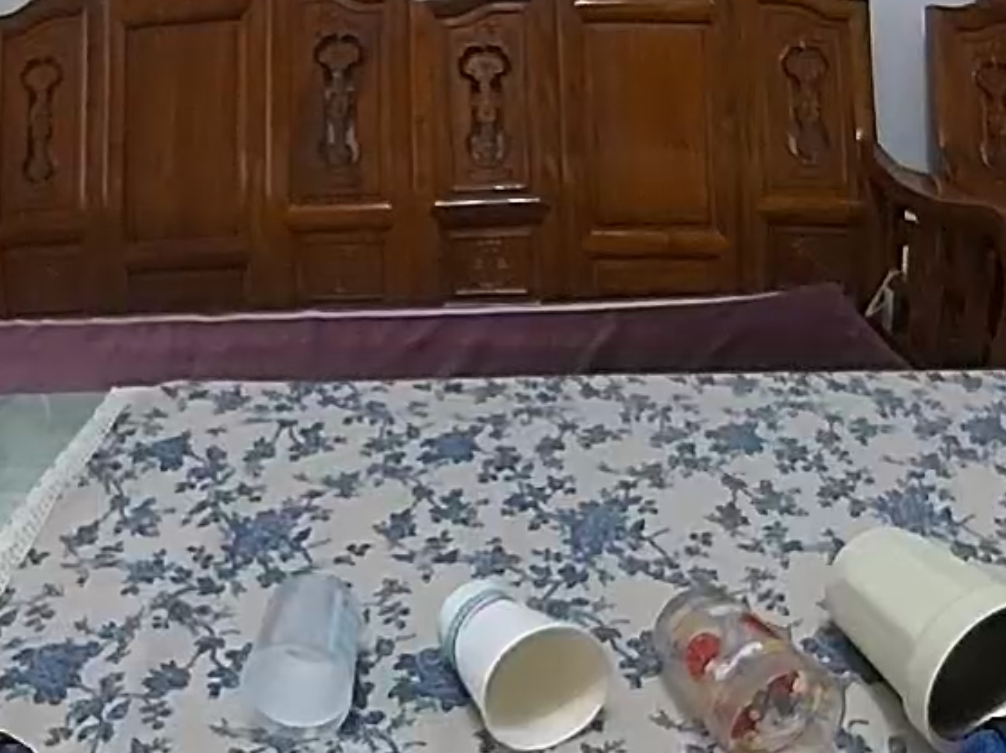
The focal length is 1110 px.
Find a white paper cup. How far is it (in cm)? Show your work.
Pixel: (535, 674)
Edge pixels: (484, 581), (573, 734)
Span in the image = √((573 - 484)² + (734 - 581)²) = 177 px
Physical span ≈ 9.3 cm
Depth = focal length × physical span / span in the image = 1110 × 9.3 / 177 = 58.3 cm
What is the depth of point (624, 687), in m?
0.599
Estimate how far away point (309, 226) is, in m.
1.647
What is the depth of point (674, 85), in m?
1.612
